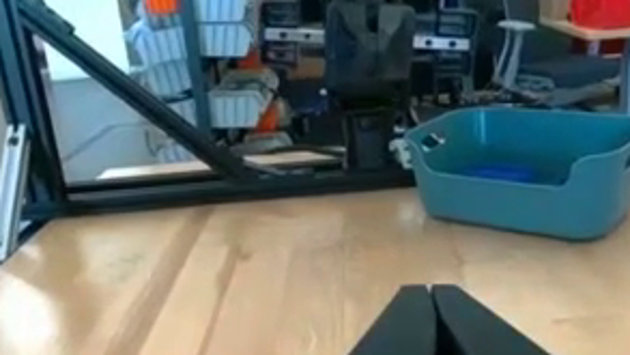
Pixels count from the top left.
- Figure out whether the point at column 568, row 26 or the point at column 226, row 130 is nearer the camera.
- the point at column 568, row 26
- I need to know: is the point at column 65, row 336 over 0.21 metres from the camera? Answer yes or no.
- yes
- Which has the larger distance to the camera, the point at column 185, row 188 or the point at column 158, row 26?
- the point at column 158, row 26
- From the camera, how far is the point at column 185, row 29?
- 2.86 metres
